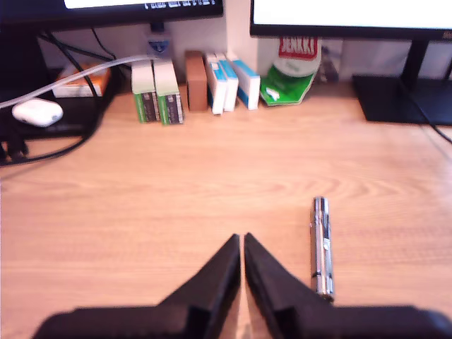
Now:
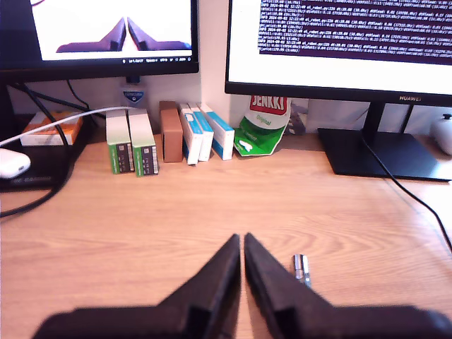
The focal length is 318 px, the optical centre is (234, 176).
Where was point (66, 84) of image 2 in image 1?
[92, 34]
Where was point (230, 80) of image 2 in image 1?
[256, 22]
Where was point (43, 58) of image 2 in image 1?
[67, 7]
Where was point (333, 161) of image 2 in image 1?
[366, 108]
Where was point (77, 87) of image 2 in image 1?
[103, 38]
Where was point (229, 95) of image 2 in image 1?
[256, 41]
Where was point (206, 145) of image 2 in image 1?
[231, 94]
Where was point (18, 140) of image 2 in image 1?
[51, 91]
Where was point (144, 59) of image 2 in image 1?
[167, 4]
